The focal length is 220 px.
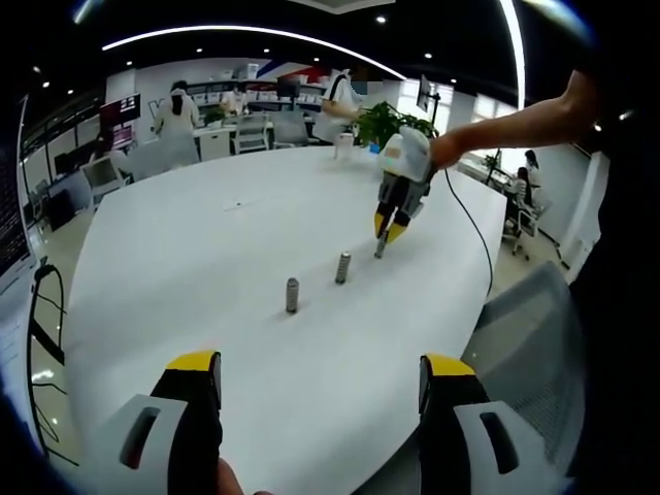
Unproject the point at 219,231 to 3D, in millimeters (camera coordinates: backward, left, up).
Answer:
(-429, 227, 56)

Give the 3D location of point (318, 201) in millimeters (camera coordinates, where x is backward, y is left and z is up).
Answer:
(-591, 19, 155)

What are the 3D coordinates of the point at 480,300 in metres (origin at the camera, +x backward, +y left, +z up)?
(-0.347, -0.307, -0.085)

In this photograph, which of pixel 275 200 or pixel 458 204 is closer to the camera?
pixel 275 200

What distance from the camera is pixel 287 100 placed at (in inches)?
181.43

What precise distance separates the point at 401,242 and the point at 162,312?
1.588ft

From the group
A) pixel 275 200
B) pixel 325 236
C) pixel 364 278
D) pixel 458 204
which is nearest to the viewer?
pixel 364 278

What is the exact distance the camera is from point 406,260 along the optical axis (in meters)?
0.421

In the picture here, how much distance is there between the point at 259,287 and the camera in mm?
323

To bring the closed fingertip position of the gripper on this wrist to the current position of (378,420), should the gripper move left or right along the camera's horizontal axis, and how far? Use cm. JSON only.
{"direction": "right", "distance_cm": 5.6}

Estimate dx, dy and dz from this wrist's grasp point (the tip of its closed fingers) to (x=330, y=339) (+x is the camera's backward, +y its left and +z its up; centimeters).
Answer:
(-15.1, -0.4, -4.7)

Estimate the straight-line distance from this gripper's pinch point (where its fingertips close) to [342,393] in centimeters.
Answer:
13.4

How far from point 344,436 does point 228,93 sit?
5106mm

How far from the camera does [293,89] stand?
3.172m

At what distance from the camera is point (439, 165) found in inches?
11.84

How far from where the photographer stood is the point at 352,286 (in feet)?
1.142

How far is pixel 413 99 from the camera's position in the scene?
174.73 inches

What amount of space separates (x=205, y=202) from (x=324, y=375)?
53.8cm

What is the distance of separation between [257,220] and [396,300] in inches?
13.51

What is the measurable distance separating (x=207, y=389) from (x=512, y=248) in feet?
11.631

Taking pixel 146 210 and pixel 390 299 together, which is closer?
pixel 390 299

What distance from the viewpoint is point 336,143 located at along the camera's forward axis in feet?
3.180

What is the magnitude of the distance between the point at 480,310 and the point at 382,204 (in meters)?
0.274

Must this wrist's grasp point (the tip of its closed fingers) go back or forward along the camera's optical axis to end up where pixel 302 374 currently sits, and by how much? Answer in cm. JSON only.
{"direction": "forward", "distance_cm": 10.9}

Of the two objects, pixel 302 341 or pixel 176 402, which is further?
pixel 302 341

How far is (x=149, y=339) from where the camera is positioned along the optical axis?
213 millimetres

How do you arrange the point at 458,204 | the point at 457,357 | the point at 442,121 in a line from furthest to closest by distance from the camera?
1. the point at 442,121
2. the point at 458,204
3. the point at 457,357
